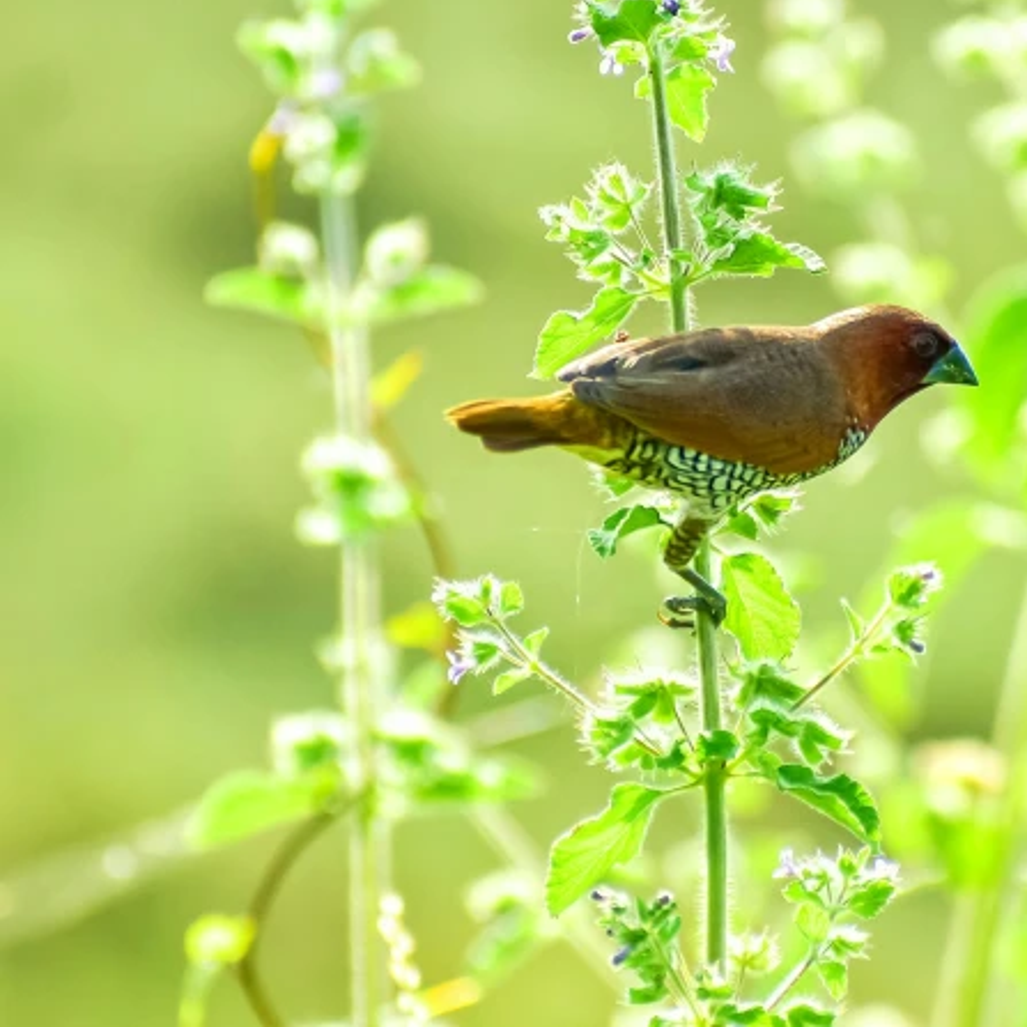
Question: Can you estimate how long the small brown bird at pixel [729, 407] is in centimeters?
Answer: 10.8 centimetres

Question: How far from the camera would you say the small brown bird at pixel [729, 407] is in centimeters?
Answer: 66.4 centimetres

